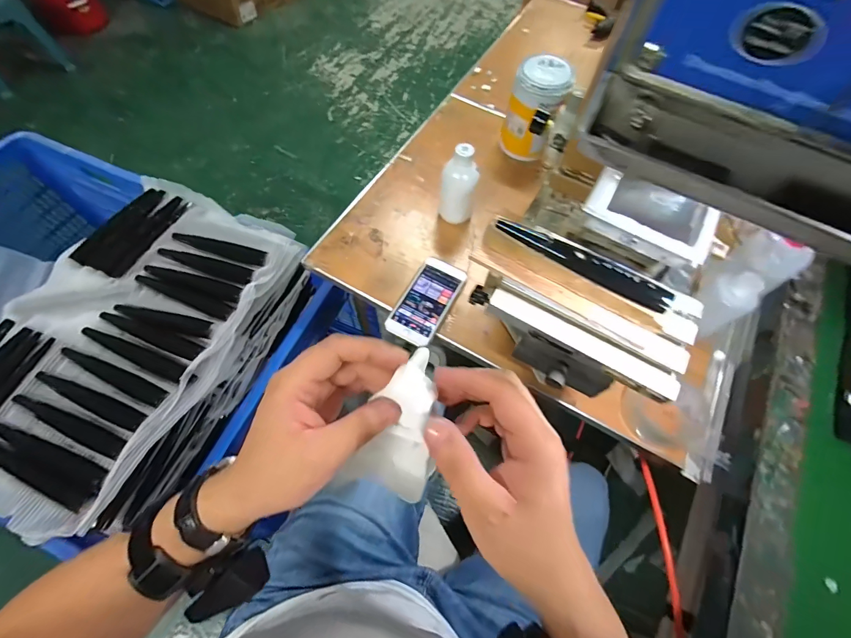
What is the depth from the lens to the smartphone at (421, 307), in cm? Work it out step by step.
Opposite edges: (449, 264), (402, 340)
Real size across the view ≈ 14.6 cm
Size in the image = √((449 − 402)² + (340 − 264)²) = 89 px
Focal length ≈ 380 px
Depth = focal length × real size ÷ size in the image = 380 × 14.6 ÷ 89 = 62.3 cm
